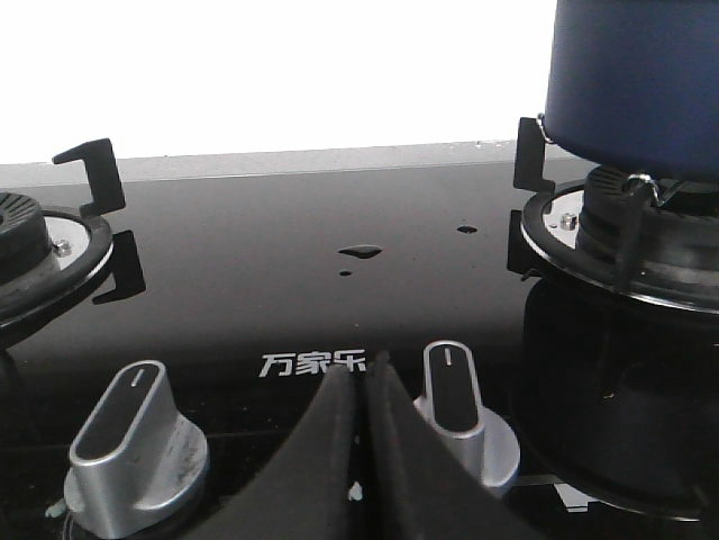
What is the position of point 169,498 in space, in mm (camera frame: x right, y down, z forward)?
(-56, 73, 163)

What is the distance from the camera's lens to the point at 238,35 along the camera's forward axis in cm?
52.3

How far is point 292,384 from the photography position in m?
0.237

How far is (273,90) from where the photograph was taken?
54.5 cm

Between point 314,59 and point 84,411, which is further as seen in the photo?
point 314,59

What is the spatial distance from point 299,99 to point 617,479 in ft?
1.480

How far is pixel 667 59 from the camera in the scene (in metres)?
0.237

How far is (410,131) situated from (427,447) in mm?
515

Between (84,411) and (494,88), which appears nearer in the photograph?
(84,411)

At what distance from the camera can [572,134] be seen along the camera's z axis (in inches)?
11.32

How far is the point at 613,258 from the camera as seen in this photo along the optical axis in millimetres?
293

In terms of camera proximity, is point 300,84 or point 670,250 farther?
point 300,84

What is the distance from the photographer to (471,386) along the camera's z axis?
0.557ft

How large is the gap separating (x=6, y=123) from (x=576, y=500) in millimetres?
594

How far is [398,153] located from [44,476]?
16.24 inches

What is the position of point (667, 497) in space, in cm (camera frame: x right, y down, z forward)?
(9.8, 7.9, 17.8)

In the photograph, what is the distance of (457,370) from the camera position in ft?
0.578

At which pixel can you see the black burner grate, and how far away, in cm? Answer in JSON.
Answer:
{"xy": [612, 231], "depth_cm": 29.9}
